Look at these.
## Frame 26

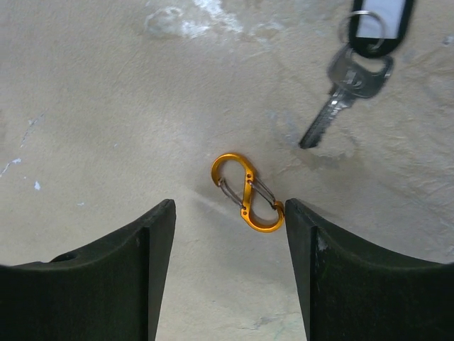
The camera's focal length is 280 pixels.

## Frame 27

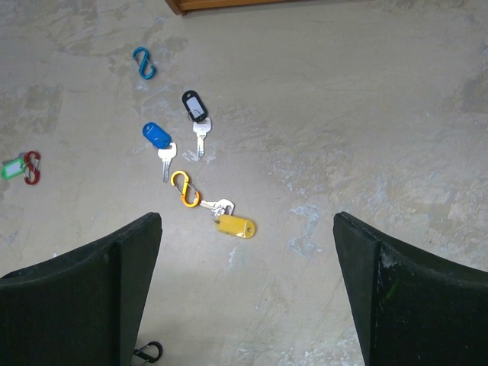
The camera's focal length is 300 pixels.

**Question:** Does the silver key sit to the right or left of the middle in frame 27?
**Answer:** left

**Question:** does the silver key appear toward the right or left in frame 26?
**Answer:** right

